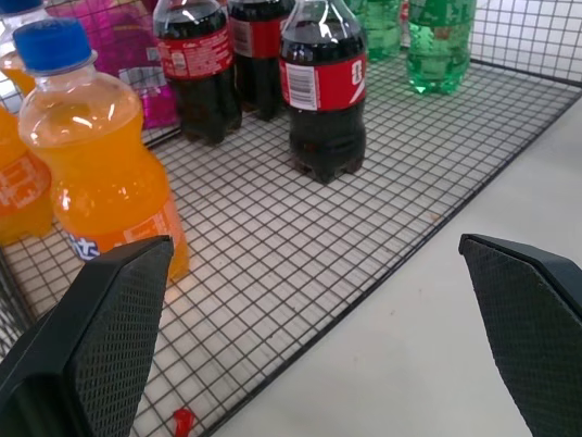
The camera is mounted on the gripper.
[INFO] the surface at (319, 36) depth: 278 mm
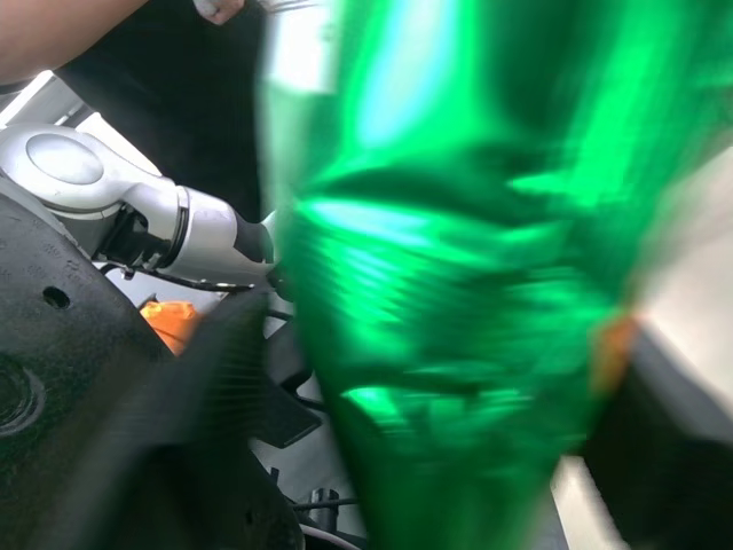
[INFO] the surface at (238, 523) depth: 75 mm
